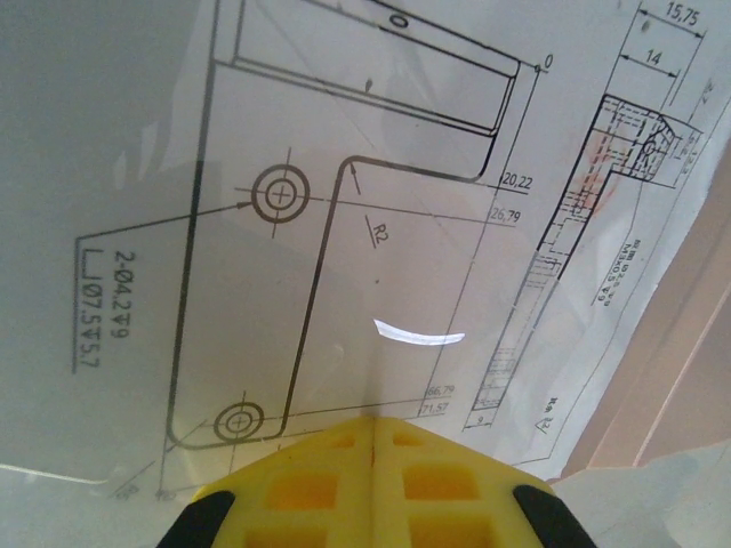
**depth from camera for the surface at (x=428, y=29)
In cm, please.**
Roughly 6.6 centimeters

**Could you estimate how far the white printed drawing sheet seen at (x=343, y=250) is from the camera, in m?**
Roughly 0.076 meters

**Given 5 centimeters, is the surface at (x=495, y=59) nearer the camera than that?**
No

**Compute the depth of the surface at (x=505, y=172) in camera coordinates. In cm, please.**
Roughly 8.4 centimeters

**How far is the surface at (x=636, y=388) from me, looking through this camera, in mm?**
Roughly 144 millimeters

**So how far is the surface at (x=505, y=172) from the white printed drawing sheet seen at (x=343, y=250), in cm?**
Roughly 3.4 centimeters

